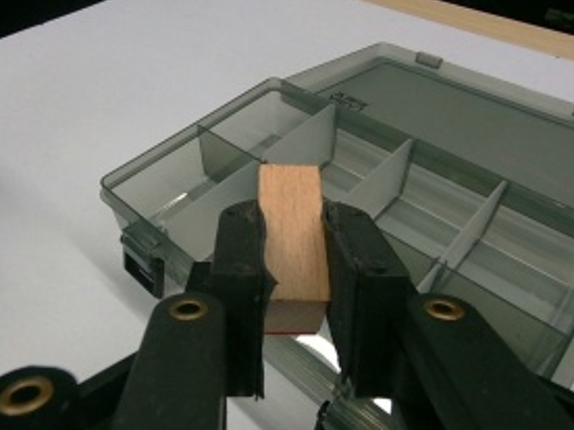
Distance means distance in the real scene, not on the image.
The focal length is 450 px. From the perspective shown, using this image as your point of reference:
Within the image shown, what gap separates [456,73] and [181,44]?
0.755 ft

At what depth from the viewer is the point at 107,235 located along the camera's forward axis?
0.797 ft

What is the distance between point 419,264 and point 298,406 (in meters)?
0.075

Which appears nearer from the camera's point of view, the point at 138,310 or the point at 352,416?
the point at 352,416

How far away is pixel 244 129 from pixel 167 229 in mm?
105

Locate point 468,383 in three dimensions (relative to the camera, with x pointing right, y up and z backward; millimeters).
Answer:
(22, -20, -57)

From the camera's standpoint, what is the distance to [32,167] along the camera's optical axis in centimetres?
28.1

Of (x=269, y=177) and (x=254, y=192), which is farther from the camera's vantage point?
(x=254, y=192)

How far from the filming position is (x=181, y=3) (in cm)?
45.9

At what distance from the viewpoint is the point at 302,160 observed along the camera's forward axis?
0.259m

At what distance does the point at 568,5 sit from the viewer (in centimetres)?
158.1

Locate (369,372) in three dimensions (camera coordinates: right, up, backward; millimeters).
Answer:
(14, -26, -77)

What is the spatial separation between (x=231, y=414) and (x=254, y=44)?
0.315m

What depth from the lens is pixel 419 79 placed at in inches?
13.57

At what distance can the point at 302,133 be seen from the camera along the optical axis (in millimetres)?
246

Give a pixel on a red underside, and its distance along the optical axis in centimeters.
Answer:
(292,242), 8.9 centimeters

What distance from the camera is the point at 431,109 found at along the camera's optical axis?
0.320m

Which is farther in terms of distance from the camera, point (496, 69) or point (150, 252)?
point (496, 69)
